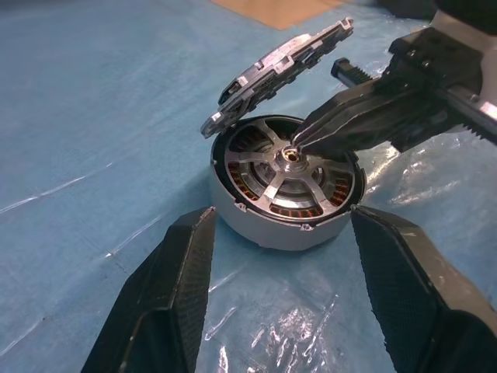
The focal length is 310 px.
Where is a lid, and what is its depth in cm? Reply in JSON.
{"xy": [272, 69], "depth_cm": 13.2}
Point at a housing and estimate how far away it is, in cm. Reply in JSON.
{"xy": [264, 225], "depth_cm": 15.8}
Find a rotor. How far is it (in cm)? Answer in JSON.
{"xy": [286, 177], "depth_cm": 17.0}
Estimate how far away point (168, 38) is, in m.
0.342
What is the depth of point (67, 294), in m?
0.145
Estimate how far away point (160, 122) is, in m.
0.242
